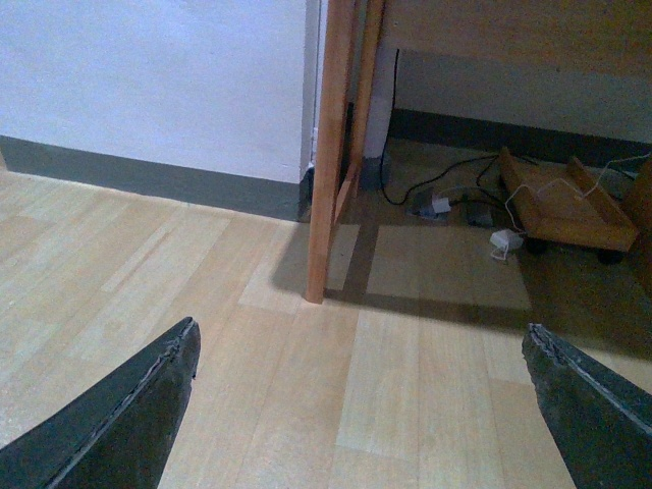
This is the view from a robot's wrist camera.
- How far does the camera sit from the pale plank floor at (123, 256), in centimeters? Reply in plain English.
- The camera is separated from the pale plank floor at (123, 256) by 93.8cm.
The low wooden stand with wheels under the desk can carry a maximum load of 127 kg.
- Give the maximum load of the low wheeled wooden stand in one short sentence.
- The low wheeled wooden stand can carry a maximum load of 127 kg.
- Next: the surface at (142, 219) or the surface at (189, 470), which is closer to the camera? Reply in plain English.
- The surface at (142, 219) and the surface at (189, 470) differ in depth, and the closer of them is the surface at (189, 470).
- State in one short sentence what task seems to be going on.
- No clear task is under way; the open gripper is just facing an empty stretch of floor near a desk.
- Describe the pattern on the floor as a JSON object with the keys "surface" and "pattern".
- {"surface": "floor", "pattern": "wood-grain planks"}
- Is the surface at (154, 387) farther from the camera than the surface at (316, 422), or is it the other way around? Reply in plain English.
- When the surface at (154, 387) and the surface at (316, 422) are compared by camera distance, the farther is the surface at (316, 422).
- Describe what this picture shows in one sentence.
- Two dark gripper fingers reach in over a pale wooden floor, with a wooden desk leg, a white wall with a grey baseboard, and cables beside a low wheeled wooden stand under the desk.
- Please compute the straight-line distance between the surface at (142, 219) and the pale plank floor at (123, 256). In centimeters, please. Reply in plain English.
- Measured point to point, the surface at (142, 219) and the pale plank floor at (123, 256) are 15.7cm apart.
